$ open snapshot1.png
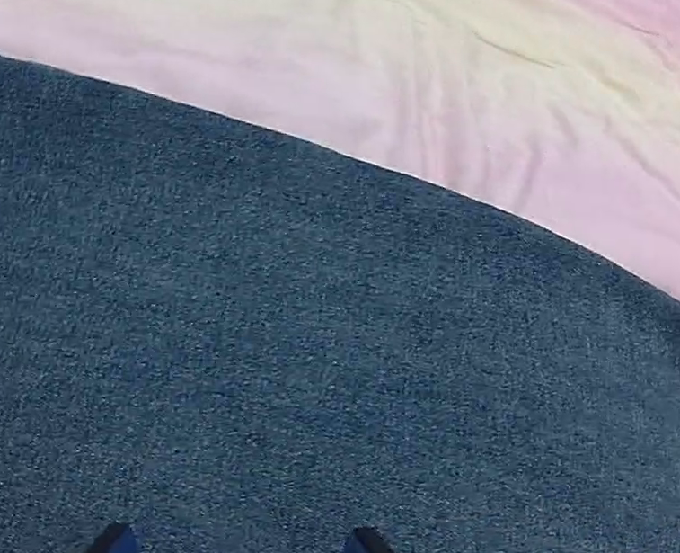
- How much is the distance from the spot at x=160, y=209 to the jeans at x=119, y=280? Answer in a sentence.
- The segment joining the spot at x=160, y=209 and the jeans at x=119, y=280 has a length of 3.6 centimetres.
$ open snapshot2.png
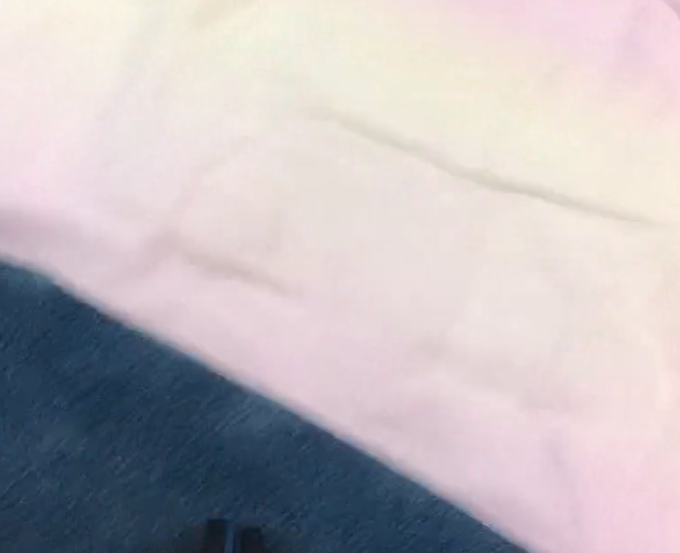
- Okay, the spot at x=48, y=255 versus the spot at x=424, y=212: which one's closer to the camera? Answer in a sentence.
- When the spot at x=48, y=255 and the spot at x=424, y=212 are compared by distance to the camera, the closer is the spot at x=48, y=255.
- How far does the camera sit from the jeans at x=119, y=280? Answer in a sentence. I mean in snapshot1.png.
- The estimated depth of the jeans at x=119, y=280 from the camera is 22.4 centimetres.
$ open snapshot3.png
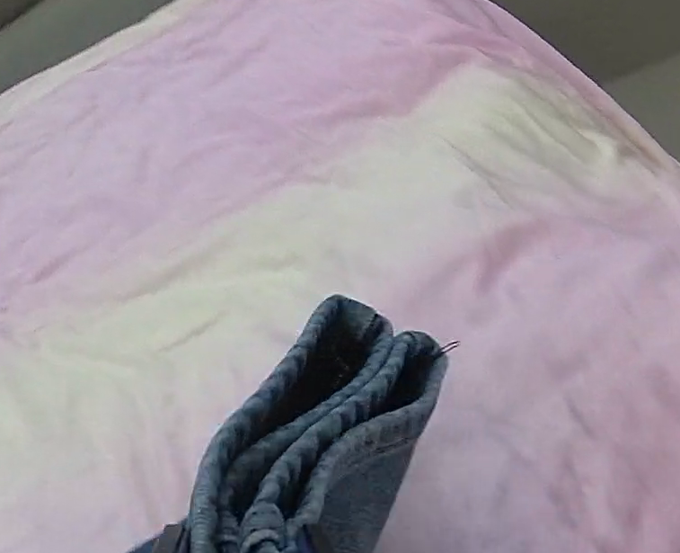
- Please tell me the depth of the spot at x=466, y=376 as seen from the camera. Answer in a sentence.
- The depth at the spot at x=466, y=376 is 38.9 centimetres.
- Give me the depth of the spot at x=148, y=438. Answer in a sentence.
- The estimated depth of the spot at x=148, y=438 from the camera is 40.7 centimetres.
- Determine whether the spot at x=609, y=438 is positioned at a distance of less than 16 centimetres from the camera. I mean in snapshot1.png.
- no
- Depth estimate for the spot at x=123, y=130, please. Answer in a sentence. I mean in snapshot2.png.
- The depth of the spot at x=123, y=130 is 22.3 centimetres.
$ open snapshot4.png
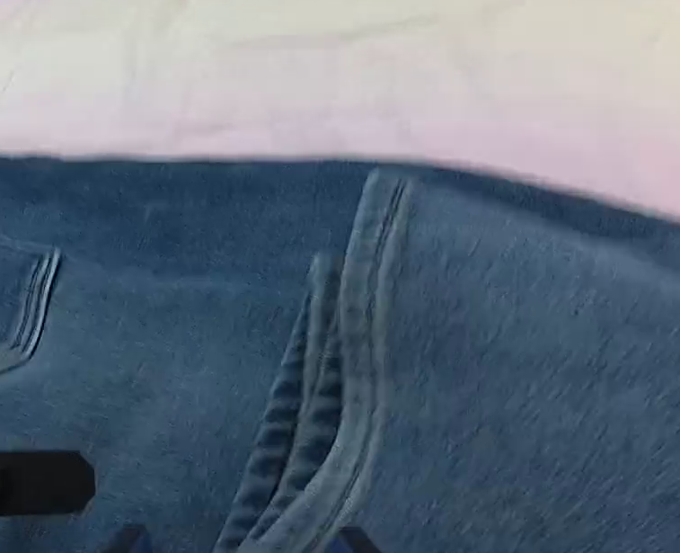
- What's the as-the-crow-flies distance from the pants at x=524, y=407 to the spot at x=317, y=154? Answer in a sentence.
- Measured in 3D, the distance from the pants at x=524, y=407 to the spot at x=317, y=154 is 18.5 centimetres.
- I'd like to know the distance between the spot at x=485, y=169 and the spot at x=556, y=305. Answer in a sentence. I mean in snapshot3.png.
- The estimated distance from the spot at x=556, y=305 to the spot at x=485, y=169 is 14.6 centimetres.
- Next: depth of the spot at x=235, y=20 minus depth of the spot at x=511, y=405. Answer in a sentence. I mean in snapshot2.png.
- The depth offset of the spot at x=235, y=20 relative to the spot at x=511, y=405 is 8.9 centimetres.
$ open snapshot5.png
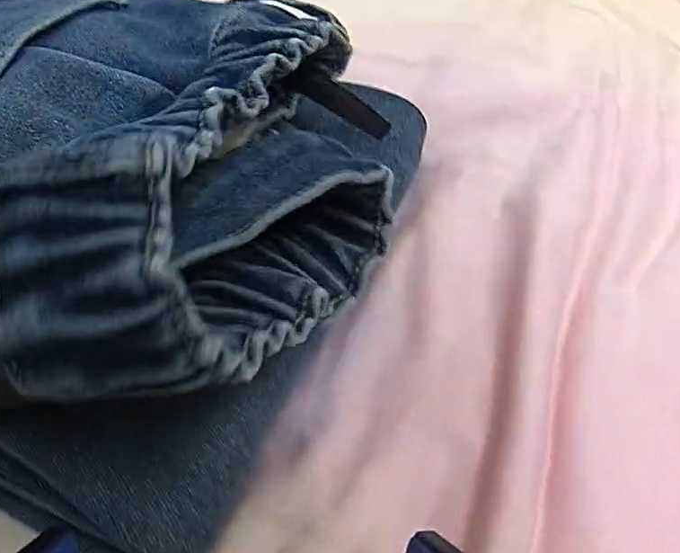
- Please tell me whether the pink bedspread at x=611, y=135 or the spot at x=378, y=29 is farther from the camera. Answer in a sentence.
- Seen from the camera, of the pink bedspread at x=611, y=135 and the spot at x=378, y=29 the further one is the spot at x=378, y=29.
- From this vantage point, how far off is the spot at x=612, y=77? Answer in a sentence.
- The estimated depth of the spot at x=612, y=77 from the camera is 31.8 centimetres.
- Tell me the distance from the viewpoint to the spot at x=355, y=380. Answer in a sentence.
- In camera coordinates, the spot at x=355, y=380 has a depth of 22.1 centimetres.
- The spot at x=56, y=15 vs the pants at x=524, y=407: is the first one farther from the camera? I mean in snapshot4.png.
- yes
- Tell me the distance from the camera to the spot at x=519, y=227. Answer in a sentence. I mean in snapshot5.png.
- The distance between the camera and the spot at x=519, y=227 comes out to 25.9 centimetres.
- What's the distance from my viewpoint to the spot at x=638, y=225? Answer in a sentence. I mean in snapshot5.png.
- Looking through the camera, the spot at x=638, y=225 is about 26.0 centimetres away.
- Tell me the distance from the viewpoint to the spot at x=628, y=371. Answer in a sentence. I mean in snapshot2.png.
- The distance between the lens and the spot at x=628, y=371 is 19.2 centimetres.
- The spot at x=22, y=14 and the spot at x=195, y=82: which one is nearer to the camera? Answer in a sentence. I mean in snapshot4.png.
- Weighing the spot at x=22, y=14 against the spot at x=195, y=82 for camera distance, the nearer is the spot at x=195, y=82.
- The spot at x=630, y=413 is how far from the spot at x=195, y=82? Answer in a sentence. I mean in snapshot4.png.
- Between the spot at x=195, y=82 and the spot at x=630, y=413, the distance is 30.0 centimetres.
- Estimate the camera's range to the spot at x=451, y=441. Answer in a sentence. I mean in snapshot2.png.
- In camera coordinates, the spot at x=451, y=441 has a depth of 16.9 centimetres.
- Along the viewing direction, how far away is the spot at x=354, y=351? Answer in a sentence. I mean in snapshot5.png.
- Measured from the camera, the spot at x=354, y=351 is 22.7 centimetres away.
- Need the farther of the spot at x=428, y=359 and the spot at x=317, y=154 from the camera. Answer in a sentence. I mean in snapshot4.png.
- Of the spot at x=428, y=359 and the spot at x=317, y=154, the more distant from the viewpoint is the spot at x=317, y=154.
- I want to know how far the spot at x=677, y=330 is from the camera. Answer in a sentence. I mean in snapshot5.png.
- The distance between the camera and the spot at x=677, y=330 comes out to 22.8 centimetres.
